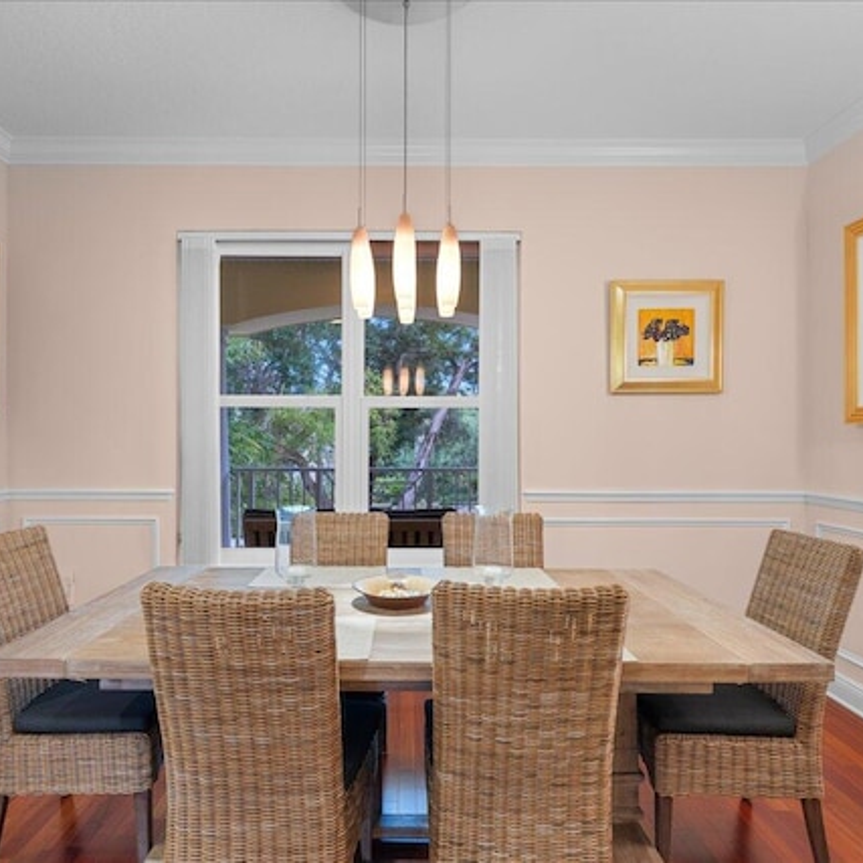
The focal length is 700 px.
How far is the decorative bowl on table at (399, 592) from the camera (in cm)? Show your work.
Opposite edges: (354, 585), (434, 585)
Actual span ~ 23.3 cm
Apparent span = 434 - 354 = 80 px
Depth = focal length * actual span / apparent span = 700 * 23.3 / 80 = 203.9 cm
